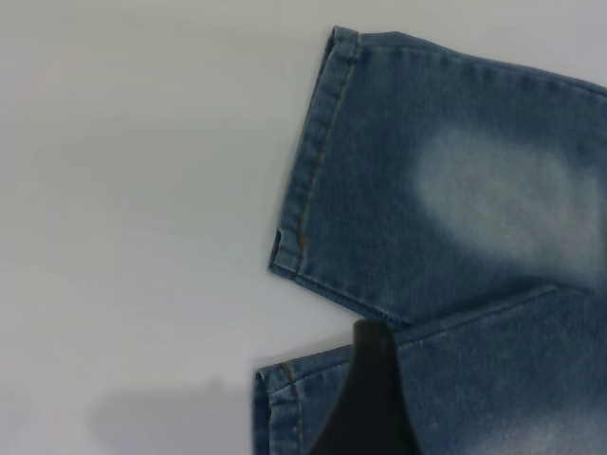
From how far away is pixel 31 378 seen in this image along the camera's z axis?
0.323 metres

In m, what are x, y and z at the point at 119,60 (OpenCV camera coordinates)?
(-0.129, -0.119, 0.399)

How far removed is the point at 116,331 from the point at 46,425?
0.197ft

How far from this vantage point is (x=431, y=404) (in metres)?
0.346

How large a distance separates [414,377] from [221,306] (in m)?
0.125

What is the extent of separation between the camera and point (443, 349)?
0.360m

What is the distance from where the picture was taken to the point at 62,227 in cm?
35.4

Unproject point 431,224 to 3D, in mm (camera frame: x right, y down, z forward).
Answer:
(84, -7, 398)

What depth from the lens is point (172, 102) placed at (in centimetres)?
39.7

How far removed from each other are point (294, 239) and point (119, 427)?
0.491 feet

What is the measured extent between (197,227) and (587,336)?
0.858 ft

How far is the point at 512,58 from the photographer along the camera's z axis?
464 mm

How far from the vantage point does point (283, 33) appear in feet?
1.423

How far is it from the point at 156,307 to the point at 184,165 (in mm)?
97

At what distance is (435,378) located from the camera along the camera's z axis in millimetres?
352

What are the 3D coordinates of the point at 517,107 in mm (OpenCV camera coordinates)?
(159, -97, 446)

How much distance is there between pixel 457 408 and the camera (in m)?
0.349

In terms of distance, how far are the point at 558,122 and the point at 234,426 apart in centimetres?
32.4
